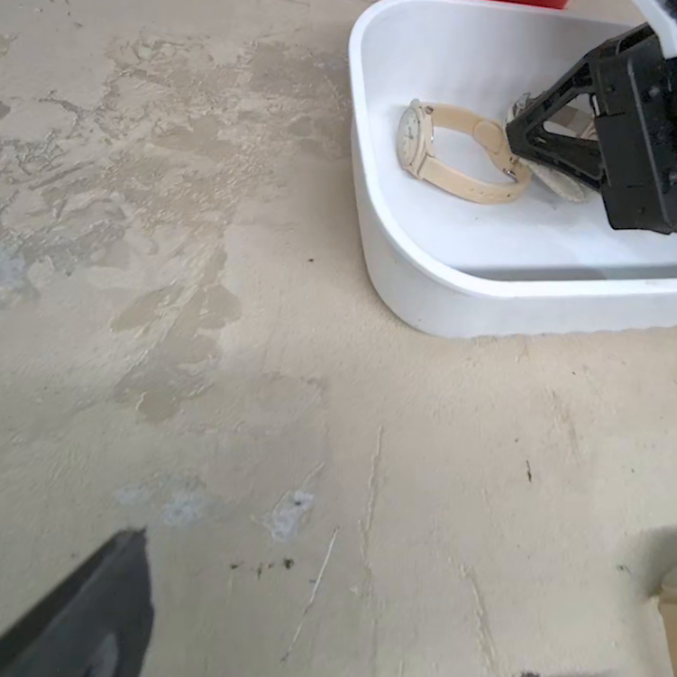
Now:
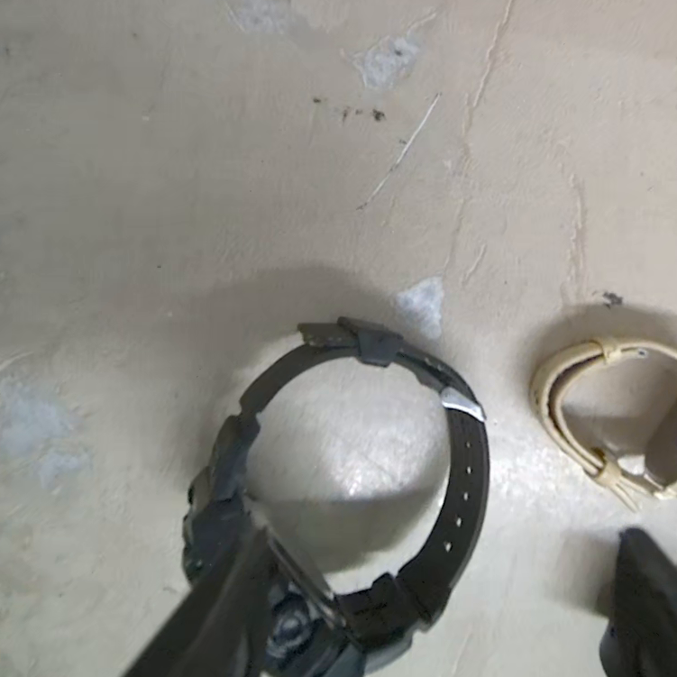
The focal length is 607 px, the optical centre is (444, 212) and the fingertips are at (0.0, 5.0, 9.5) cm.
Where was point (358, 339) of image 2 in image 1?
out of view
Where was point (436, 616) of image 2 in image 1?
out of view
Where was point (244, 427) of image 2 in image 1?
out of view
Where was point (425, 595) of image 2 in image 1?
out of view
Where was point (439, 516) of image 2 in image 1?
out of view
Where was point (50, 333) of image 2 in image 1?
out of view
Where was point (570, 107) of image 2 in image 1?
[445, 507]
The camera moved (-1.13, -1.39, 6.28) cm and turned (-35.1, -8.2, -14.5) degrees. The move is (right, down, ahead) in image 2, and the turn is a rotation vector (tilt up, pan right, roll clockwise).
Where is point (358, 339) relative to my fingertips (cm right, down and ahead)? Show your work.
Same point in image 1: out of view, so can't triangulate
Depth by eye ≈ 16.7 cm
Right of the camera ≈ -2.4 cm
Down from the camera ≈ 3.3 cm
From the fingertips = (right, down, depth) - fingertips = (-2.4, 3.3, 16.7) - (0.0, 5.0, 9.5) = (-2.4, -1.7, 7.2) cm
Would the fingertips close on that exact spot? no
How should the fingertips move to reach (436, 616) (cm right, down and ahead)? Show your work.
Same point in image 1: out of view, so can't triangulate
Depth by eye ≈ 15.0 cm
Right of the camera ≈ -0.2 cm
Down from the camera ≈ 9.4 cm
From the fingertips = (right, down, depth) - fingertips = (-0.2, 9.4, 15.0) - (0.0, 5.0, 9.5) = (-0.2, 4.4, 5.5) cm
Would the fingertips close on that exact spot? no
